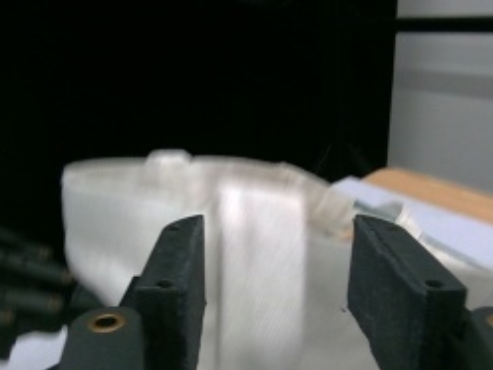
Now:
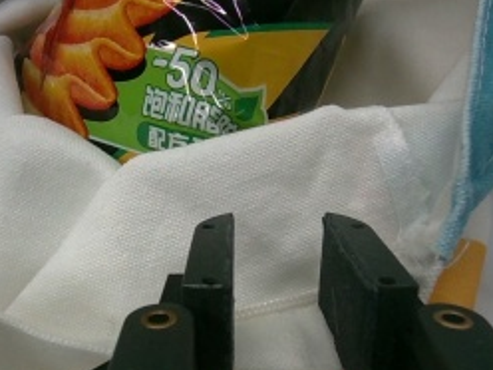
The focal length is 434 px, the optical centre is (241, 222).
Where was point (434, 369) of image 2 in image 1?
on the gripper
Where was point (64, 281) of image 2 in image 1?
out of view
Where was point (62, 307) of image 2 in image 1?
out of view
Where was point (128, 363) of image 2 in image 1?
on the gripper
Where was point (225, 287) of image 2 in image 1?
on the gripper
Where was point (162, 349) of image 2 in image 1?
on the gripper
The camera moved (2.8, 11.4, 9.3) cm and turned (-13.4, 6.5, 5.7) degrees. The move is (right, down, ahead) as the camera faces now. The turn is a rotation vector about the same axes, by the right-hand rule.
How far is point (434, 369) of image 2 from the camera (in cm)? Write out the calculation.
In image 1: it moves with the camera, so can't triangulate
Depth ~ 6.3 cm
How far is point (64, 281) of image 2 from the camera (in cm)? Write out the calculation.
In image 1: out of view, so can't triangulate
Depth ~ 10.7 cm
